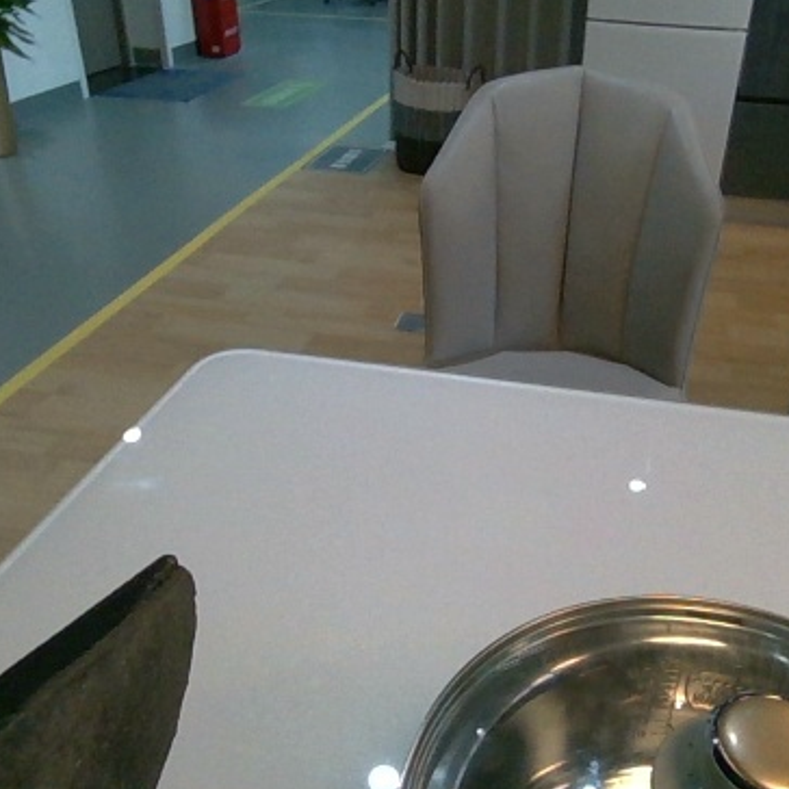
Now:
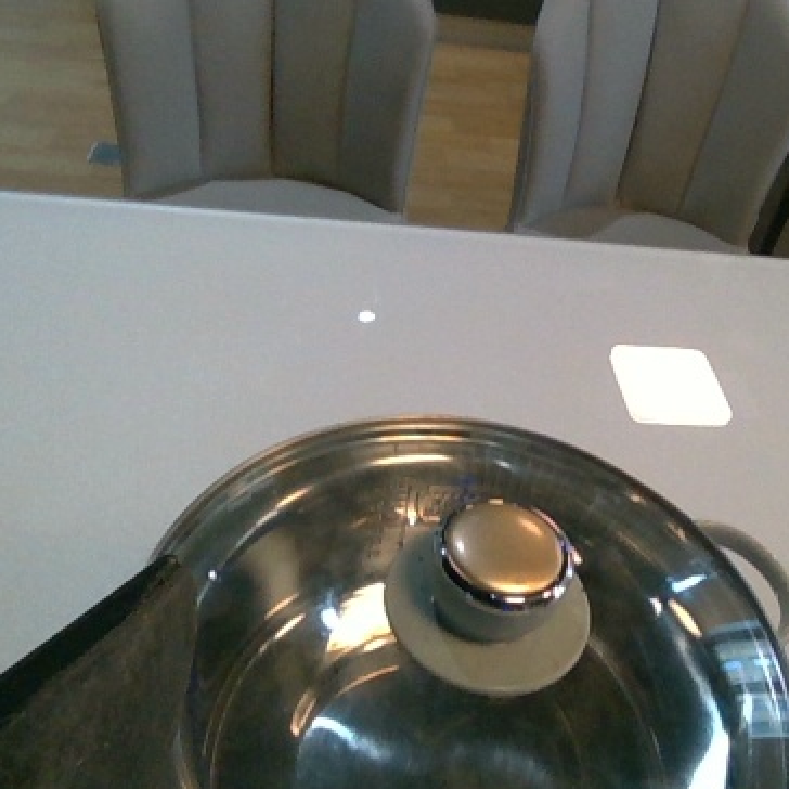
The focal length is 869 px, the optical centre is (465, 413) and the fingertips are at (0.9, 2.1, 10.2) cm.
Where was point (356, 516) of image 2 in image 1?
[627, 693]
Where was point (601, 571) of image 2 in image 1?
out of view
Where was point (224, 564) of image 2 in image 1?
[496, 721]
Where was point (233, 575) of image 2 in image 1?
[504, 733]
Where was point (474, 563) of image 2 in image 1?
[747, 759]
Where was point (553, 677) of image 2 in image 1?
out of view
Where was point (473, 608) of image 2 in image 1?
out of view
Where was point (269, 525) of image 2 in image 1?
[542, 689]
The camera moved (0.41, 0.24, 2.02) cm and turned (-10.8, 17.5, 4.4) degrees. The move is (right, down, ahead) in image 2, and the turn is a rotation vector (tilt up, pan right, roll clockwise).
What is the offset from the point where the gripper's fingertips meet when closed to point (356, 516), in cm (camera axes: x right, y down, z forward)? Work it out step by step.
Match in image 1: (627, 693)
Lens distortion: small
Without the rotation = (627, 693) rotated by (10.8, -17.5, -4.4) degrees = (371, 515)
Parallax in x = 371 - 356 = 15 px
Pixels from centre = 371 - 465 = -94 px
Depth = (focal length × move right - pixels from centre × move ahead) / parallax = (869 × 0.41 - (-94) × 2.02) / 15 = (356.29 - (-189.88)) / 15 = 546.17 / 15 = 36.4 cm
Right of the camera = (x - centre x) × depth / focal length = (356 - 465) × 36.4 / 869 = -4.6 cm
Down from the camera = (y - centre y) × depth / focal length = (516 - 413) × 36.4 / 869 = 4.3 cm
From the fingertips = (right, down, depth) - fingertips = (-4.6, 4.3, 36.4) - (0.9, 2.1, 10.2) = (-5.5, 2.2, 26.2) cm
If I closed now, would that point be between the fingertips? no
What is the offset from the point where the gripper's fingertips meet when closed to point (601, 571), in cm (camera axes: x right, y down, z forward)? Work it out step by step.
Match in image 1: out of view, so can't triangulate
Depth ≈ 36.2 cm
Right of the camera = (x - centre x) × depth / focal length = (601 - 465) × 36.2 / 869 = 5.7 cm
Down from the camera = (y - centre y) × depth / focal length = (571 - 413) × 36.2 / 869 = 6.6 cm
From the fingertips = (right, down, depth) - fingertips = (5.7, 6.6, 36.2) - (0.9, 2.1, 10.2) = (4.8, 4.5, 26.0) cm
If I closed now, would that point be between the fingertips? no
